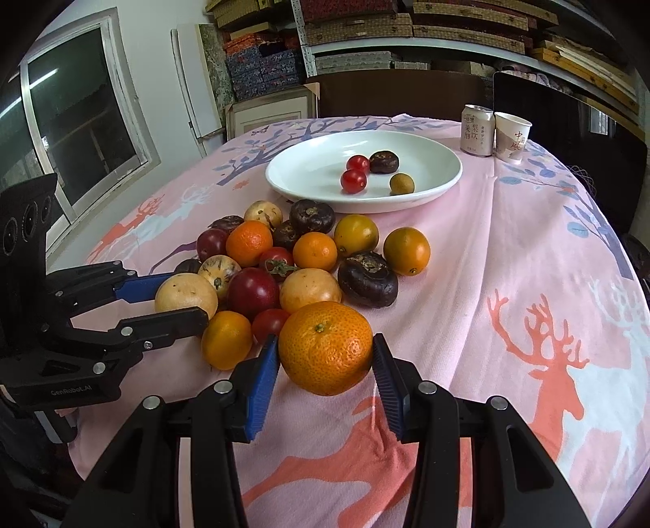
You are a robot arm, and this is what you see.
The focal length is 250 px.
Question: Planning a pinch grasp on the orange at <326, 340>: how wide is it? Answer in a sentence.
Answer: The width across the orange at <326, 340> works out to 4.2 cm.

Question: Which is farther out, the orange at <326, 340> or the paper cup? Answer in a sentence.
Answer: Of the orange at <326, 340> and the paper cup, the one with the larger depth is the paper cup.

